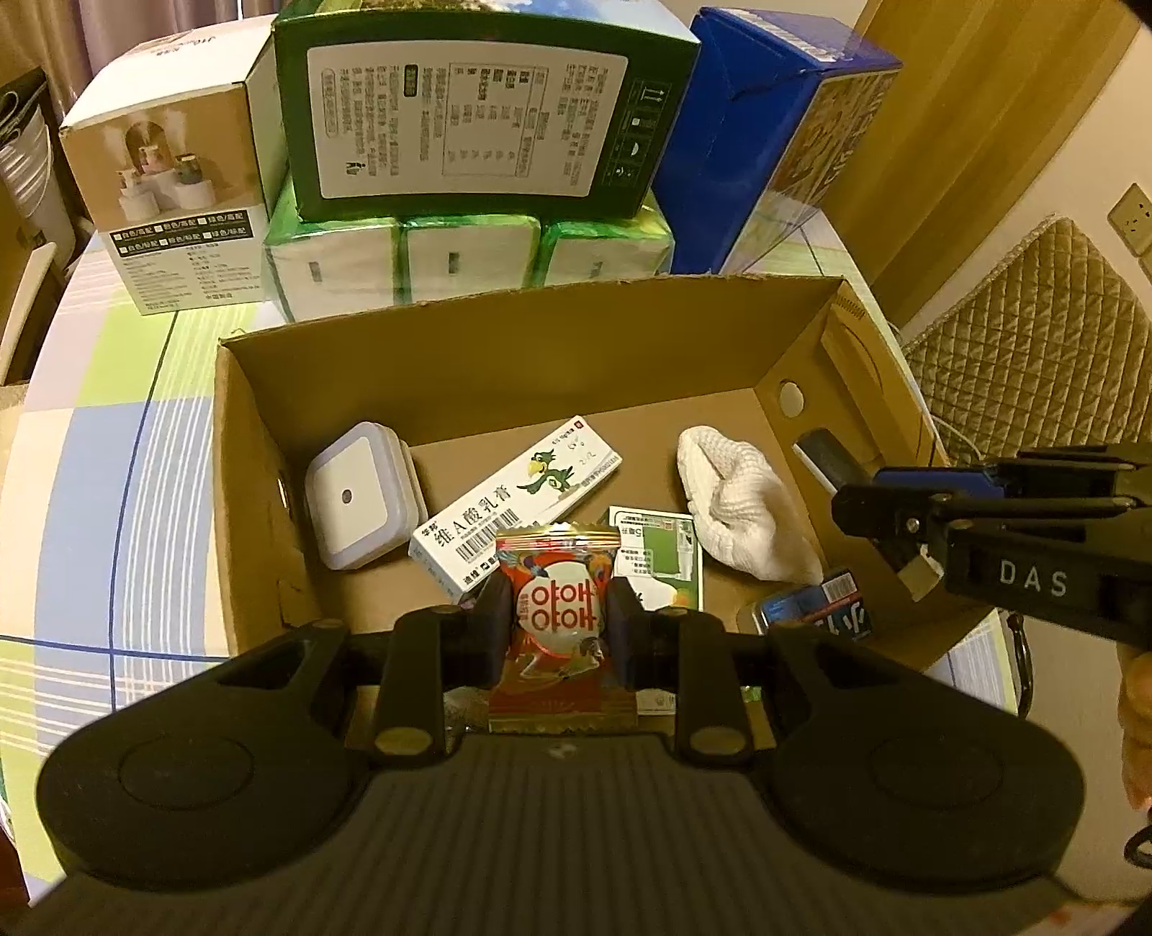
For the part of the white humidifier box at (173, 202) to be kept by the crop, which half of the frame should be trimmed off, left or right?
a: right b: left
a

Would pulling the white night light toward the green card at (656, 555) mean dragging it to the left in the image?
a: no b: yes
a

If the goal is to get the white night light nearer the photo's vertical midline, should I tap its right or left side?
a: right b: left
b

